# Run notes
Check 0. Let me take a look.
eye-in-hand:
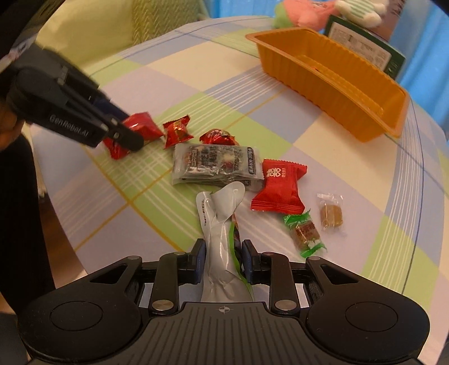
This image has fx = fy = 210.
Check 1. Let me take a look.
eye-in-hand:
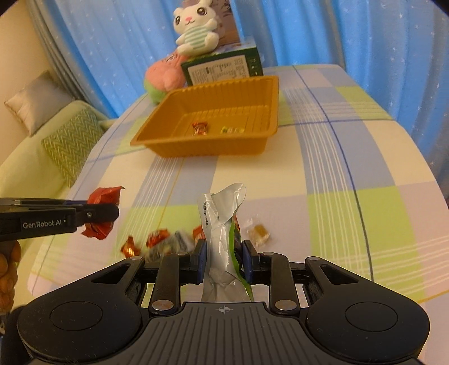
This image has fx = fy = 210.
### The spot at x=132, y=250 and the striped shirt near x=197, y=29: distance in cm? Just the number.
52.5

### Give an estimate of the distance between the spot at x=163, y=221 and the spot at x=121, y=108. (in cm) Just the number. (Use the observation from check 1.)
130.8

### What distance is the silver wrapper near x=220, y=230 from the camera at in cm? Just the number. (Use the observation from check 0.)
13.1

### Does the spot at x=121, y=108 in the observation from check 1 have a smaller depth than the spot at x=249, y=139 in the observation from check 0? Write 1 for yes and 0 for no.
0

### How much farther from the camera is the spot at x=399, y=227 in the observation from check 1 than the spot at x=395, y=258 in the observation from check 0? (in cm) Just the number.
3.1

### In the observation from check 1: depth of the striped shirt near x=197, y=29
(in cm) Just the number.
41.6

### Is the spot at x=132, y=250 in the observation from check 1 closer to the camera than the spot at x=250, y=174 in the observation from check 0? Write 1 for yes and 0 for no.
0

